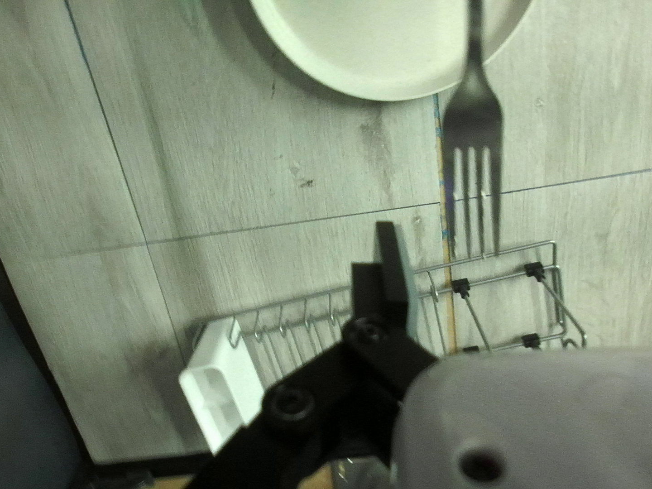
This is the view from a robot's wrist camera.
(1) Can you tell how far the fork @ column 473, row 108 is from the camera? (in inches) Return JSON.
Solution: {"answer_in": 18.0}
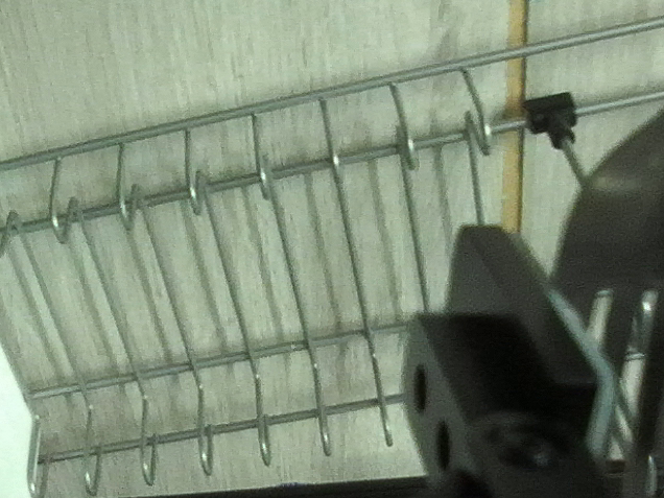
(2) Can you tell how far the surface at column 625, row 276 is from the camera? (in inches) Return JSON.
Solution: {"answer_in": 5.7}
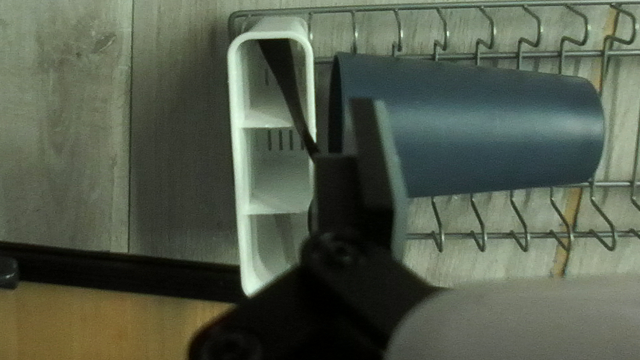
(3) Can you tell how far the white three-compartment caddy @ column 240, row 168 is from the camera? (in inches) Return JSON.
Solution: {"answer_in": 14.9}
